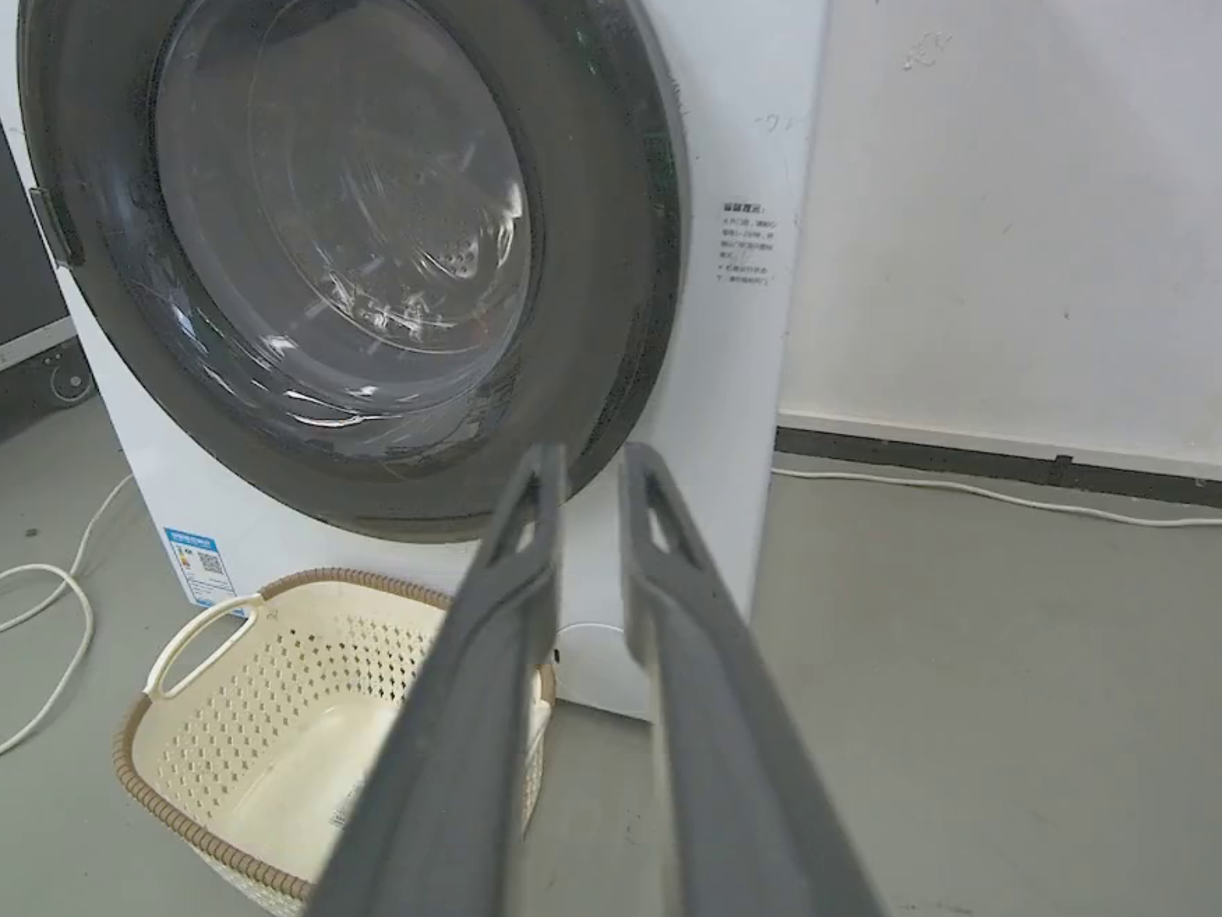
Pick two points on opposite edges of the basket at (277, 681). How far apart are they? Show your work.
True span ≈ 25.0 cm
Endpoints: (195, 852), (332, 569)
Apparent span = √((332 − 195)² + (852 − 569)²) = 314 px
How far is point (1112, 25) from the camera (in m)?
0.694
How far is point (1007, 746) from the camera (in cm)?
62.3
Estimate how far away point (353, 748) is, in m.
0.642
